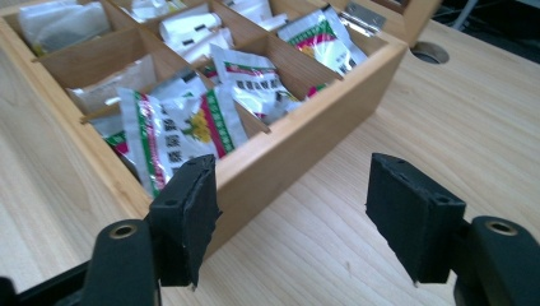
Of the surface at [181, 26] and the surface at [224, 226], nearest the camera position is the surface at [224, 226].
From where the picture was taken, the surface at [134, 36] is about 21cm away.
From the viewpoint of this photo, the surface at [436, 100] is 29cm away.
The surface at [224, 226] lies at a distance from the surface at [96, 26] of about 20cm.
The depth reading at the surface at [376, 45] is 22cm.
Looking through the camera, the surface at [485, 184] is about 23cm away.
